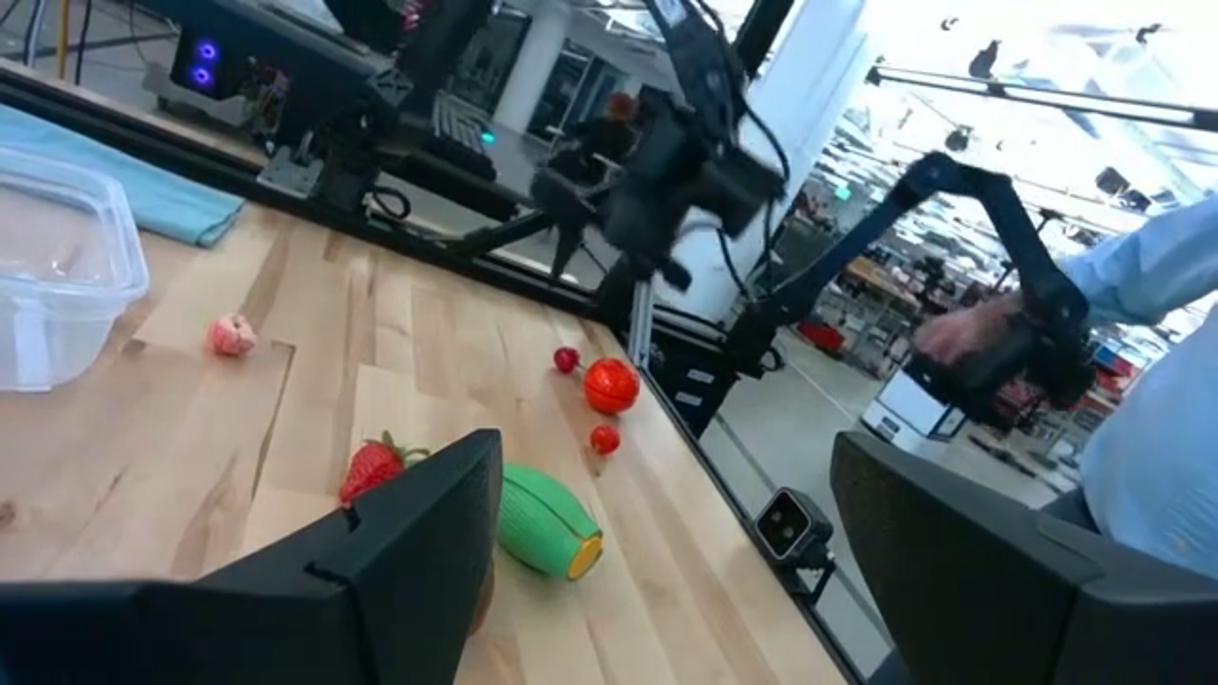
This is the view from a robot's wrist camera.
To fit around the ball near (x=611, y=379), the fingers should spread 5.2 cm.
